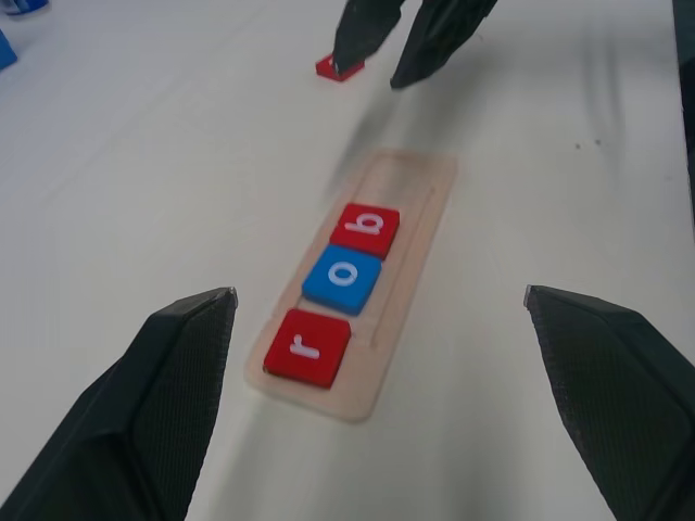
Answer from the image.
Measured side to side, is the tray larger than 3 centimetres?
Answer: Yes
